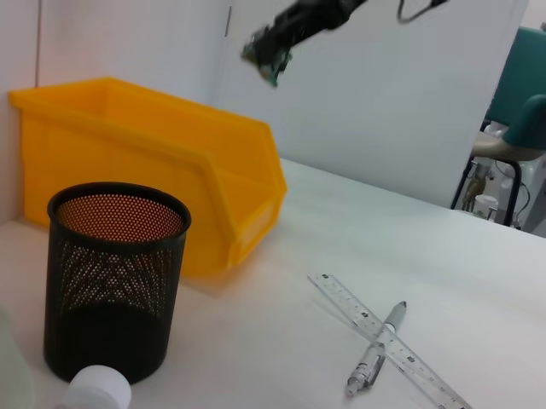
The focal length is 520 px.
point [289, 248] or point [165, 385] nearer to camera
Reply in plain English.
I'd say point [165, 385].

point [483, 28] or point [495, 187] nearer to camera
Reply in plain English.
I'd say point [483, 28].

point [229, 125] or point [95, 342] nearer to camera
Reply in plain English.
I'd say point [95, 342].

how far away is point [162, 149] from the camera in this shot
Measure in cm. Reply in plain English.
40 cm from the camera.

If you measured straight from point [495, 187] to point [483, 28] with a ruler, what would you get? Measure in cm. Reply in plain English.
Close to 166 cm.

